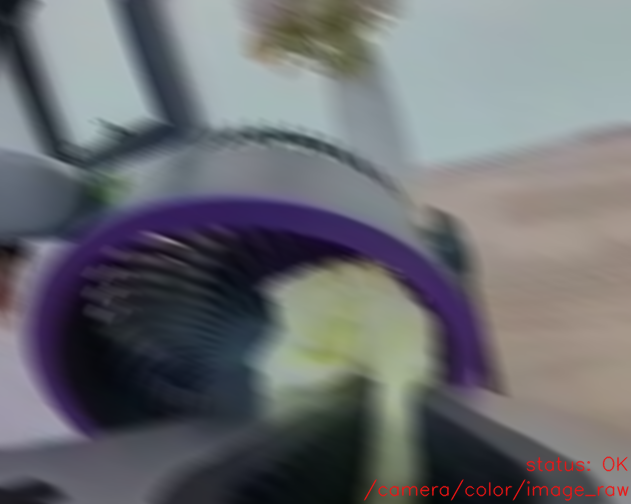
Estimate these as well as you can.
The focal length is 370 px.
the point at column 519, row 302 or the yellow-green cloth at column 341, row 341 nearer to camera The closer one is the yellow-green cloth at column 341, row 341.
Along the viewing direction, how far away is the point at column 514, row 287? 0.252 meters.
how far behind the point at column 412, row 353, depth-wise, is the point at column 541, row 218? 0.200 meters, approximately.
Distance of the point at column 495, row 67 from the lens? The camera is 0.726 meters from the point at column 495, row 67.
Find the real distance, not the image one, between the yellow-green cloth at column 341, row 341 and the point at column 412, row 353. It comes to 0.021 meters.
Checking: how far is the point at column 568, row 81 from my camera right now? 0.664 meters, roughly.
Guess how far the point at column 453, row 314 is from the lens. Maybe 0.109 meters.
